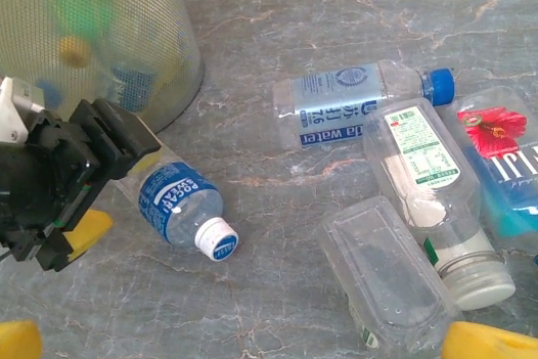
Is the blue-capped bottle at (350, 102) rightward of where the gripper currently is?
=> yes
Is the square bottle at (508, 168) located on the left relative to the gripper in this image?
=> no
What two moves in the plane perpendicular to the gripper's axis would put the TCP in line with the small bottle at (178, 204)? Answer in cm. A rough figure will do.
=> left: 5cm, down: 8cm
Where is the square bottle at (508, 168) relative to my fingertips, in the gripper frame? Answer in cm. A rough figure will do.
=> right: 19cm, down: 3cm, forward: 19cm
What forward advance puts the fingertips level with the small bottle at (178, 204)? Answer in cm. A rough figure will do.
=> about 22cm
